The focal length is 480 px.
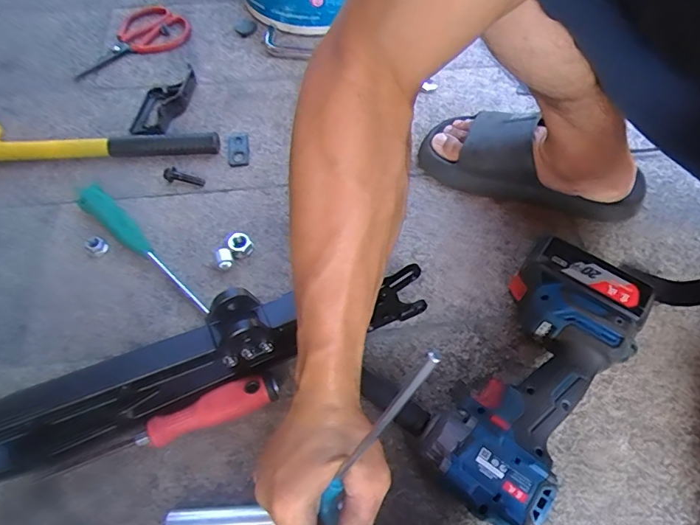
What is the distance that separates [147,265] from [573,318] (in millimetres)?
429

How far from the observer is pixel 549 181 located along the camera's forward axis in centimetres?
53.3

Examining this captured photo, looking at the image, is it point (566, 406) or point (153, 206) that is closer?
point (566, 406)

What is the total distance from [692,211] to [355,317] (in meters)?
0.482

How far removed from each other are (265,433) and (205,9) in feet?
2.324

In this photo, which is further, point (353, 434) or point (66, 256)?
point (66, 256)

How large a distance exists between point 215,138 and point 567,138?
413 mm

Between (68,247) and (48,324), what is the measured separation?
0.296ft

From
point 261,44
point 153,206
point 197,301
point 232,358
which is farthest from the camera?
point 261,44

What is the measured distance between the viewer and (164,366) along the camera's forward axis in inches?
14.55

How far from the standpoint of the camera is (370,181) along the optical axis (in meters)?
0.303

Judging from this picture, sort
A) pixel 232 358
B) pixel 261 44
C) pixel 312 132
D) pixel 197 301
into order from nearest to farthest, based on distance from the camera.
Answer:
1. pixel 312 132
2. pixel 232 358
3. pixel 197 301
4. pixel 261 44

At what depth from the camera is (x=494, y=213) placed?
565 mm

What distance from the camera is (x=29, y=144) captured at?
23.63 inches

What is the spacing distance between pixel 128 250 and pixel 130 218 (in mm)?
42

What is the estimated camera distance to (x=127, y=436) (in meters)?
0.417

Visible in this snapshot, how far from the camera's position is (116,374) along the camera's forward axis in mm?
361

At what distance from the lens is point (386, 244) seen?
1.071 ft

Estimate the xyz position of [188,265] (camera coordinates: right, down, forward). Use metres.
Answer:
(-0.175, 0.004, 0.522)

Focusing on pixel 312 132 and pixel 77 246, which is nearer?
pixel 312 132

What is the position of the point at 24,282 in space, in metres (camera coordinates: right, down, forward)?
(-0.342, 0.020, 0.508)

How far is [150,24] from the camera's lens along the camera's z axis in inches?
29.36

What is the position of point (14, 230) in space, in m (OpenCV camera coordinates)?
(-0.373, -0.036, 0.538)
